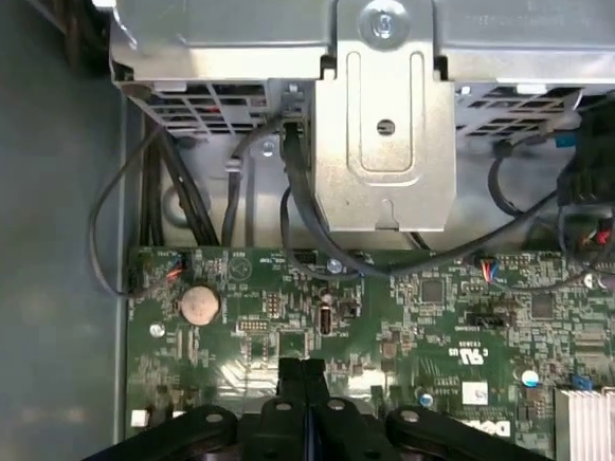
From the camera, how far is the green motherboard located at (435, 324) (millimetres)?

221 mm

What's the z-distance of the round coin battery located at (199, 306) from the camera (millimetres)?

218 mm

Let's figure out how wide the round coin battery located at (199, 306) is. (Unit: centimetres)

2.2 cm

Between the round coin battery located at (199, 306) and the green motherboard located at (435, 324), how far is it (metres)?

0.124 m

